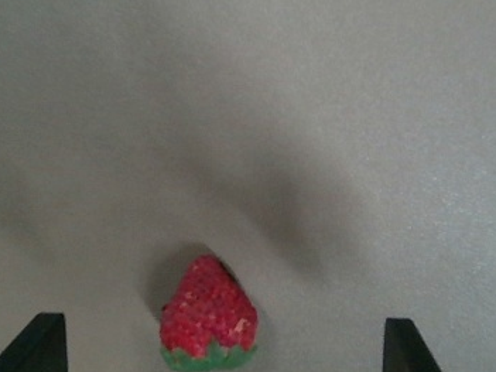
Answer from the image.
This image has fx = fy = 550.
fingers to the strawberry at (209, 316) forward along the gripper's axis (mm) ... 8
